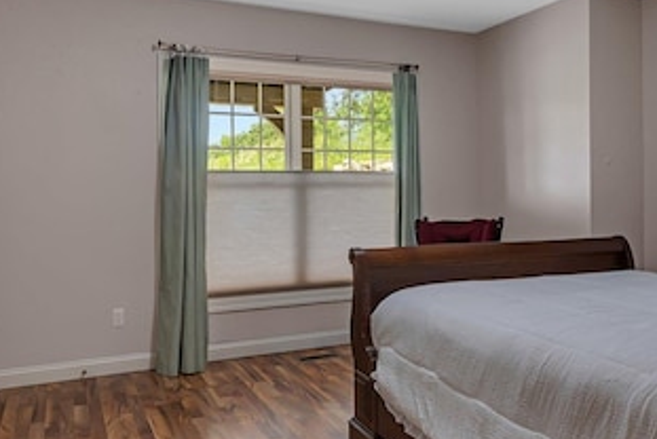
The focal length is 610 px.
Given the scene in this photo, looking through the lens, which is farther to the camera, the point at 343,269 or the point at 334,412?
the point at 343,269

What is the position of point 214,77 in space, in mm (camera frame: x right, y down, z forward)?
(-790, -1009, 4322)

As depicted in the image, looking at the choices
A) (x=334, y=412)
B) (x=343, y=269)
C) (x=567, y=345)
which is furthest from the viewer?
(x=343, y=269)

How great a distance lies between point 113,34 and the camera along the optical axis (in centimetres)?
398

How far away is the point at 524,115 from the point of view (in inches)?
181

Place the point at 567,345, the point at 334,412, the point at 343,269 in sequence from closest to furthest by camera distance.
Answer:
the point at 567,345
the point at 334,412
the point at 343,269

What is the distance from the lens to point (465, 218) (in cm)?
506

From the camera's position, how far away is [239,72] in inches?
171

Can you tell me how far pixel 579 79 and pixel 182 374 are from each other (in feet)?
10.8

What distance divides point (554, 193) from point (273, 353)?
232 cm

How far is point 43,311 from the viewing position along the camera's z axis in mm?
3887

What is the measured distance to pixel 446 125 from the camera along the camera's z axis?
4.99 m

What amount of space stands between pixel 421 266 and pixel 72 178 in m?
2.37

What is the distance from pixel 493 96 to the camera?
16.2 feet

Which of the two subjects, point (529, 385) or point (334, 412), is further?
point (334, 412)

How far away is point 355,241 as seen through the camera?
4800mm

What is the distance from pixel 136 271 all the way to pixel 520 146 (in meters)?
2.93

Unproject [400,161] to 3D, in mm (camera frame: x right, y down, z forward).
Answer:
(566, -455, 4704)

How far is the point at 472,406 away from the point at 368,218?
294 centimetres

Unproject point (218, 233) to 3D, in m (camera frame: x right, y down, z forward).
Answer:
(-0.76, 0.09, 4.36)

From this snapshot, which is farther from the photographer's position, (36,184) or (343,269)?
(343,269)

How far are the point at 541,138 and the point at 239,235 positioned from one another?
231 centimetres

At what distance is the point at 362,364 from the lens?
2.70 meters
